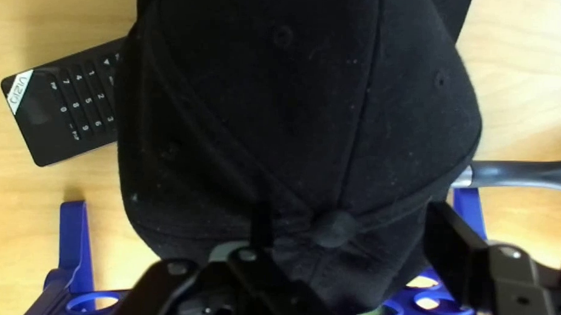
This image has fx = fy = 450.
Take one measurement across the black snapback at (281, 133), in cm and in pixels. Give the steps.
True size ≈ 15.8 cm
Edge pixels: (118, 133), (480, 133)
Apparent size = 480 - 118 = 362 px
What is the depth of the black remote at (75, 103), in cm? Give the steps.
True size ≈ 5.4 cm
Edge pixels: (60, 59), (91, 149)
Apparent size = sqrt((91 - 60)^2 + (149 - 59)^2) = 95 px
Depth = focal length * true size / apparent size = 450 * 5.4 / 95 = 25.6 cm
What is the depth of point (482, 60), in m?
0.301
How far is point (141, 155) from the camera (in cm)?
18.7
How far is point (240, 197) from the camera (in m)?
0.163
